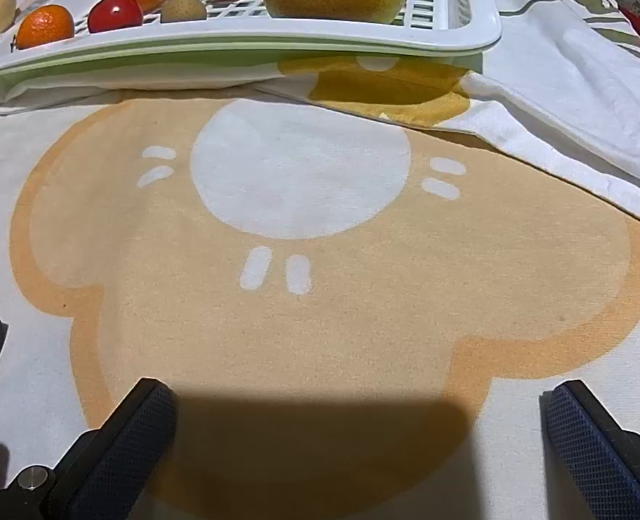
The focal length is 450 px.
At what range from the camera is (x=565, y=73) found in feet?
0.64

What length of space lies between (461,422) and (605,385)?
0.05 metres

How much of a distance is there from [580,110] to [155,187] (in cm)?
19.0

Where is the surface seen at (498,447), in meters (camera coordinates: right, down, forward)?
(0.045, 0.049, 0.101)

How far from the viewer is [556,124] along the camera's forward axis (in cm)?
15.1

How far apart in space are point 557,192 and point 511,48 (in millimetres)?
112

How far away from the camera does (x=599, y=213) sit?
14.3 cm

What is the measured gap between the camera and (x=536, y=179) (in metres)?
0.15

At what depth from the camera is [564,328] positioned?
11.9cm

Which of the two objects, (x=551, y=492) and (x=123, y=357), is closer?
(x=551, y=492)

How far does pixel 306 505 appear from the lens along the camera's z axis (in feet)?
0.32

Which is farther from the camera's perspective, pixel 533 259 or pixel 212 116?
pixel 212 116

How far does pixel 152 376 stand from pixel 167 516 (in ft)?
0.13

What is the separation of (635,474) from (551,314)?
0.07 m

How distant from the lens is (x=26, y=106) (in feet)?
0.72

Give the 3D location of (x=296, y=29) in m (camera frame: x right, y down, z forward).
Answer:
(-0.011, -0.089, 0.156)

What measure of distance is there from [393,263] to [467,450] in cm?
6.1

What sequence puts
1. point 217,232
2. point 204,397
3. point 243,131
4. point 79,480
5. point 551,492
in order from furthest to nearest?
1. point 243,131
2. point 217,232
3. point 204,397
4. point 551,492
5. point 79,480

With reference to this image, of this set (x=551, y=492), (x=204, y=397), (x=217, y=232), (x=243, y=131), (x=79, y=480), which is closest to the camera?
(x=79, y=480)

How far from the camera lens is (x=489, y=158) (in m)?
0.16

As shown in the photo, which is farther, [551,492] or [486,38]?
[486,38]

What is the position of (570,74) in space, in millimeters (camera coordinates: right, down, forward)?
(131, -99, 193)

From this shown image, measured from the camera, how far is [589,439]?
78 millimetres
